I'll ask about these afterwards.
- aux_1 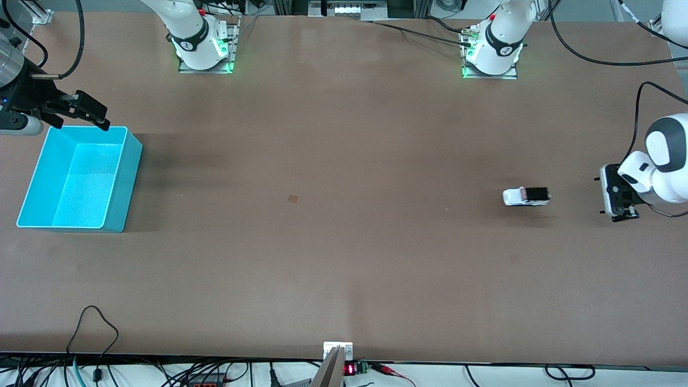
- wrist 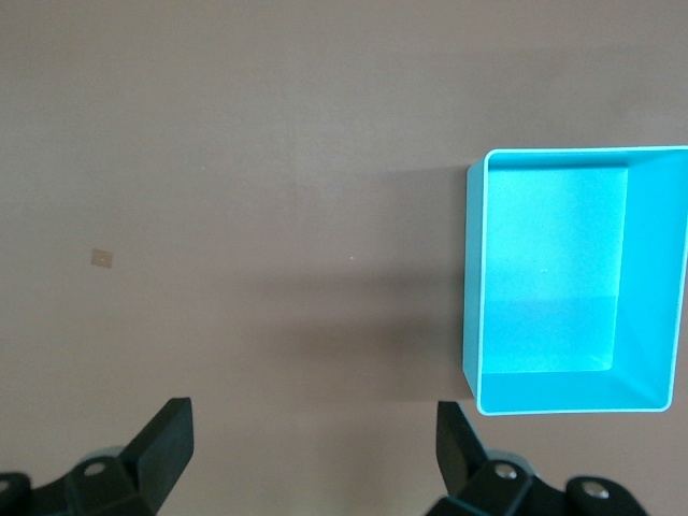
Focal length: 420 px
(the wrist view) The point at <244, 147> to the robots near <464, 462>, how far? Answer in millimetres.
524 mm
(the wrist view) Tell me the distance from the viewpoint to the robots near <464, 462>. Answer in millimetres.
114 mm
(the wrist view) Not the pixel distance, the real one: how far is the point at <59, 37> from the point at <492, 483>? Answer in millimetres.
700 mm
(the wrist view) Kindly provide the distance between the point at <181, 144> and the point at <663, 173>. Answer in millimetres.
615 mm
